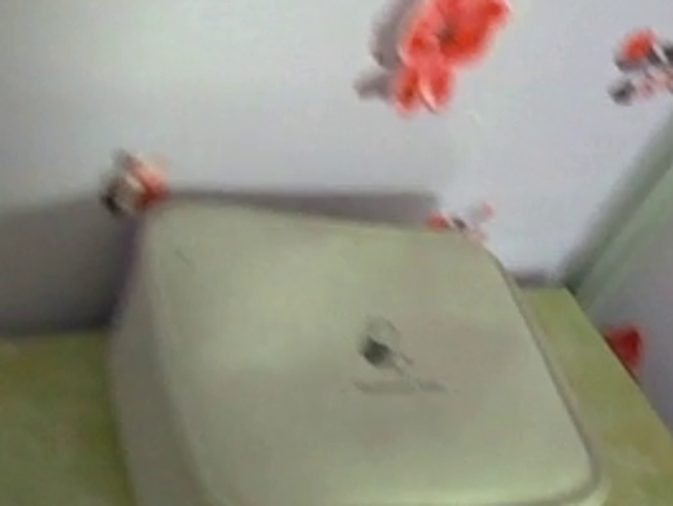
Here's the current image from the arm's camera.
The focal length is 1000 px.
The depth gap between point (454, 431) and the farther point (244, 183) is 8 cm.
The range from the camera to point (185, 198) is 62 cm.
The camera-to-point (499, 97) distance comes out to 68 cm.
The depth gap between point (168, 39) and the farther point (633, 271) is 33 cm.
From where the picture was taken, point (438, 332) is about 61 cm away.
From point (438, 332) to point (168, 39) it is 22 cm.
